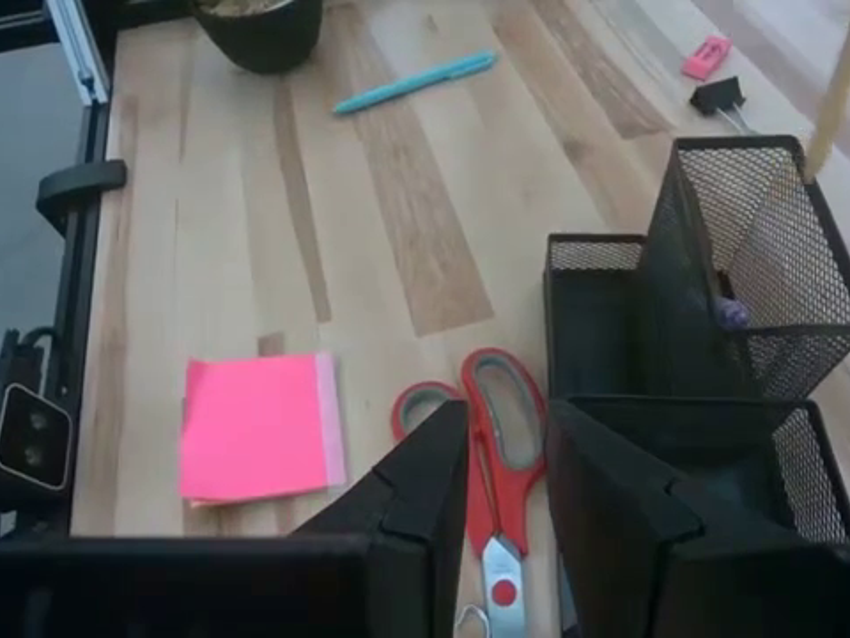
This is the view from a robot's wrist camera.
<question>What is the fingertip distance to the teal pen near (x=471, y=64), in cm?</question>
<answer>The teal pen near (x=471, y=64) is 41.2 cm away.</answer>
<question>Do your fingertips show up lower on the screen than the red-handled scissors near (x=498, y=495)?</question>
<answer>No.</answer>
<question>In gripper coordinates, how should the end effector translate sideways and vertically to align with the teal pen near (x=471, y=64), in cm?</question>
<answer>It's 0.3 cm right and 8.7 cm up.</answer>
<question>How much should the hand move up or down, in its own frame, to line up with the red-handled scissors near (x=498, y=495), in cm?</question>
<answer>You'd move 11.5 cm down.</answer>
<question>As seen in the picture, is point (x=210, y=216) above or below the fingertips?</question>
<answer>Point (x=210, y=216) appears above the fingertips in the picture.</answer>
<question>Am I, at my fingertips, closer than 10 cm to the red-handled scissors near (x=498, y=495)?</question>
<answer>no</answer>
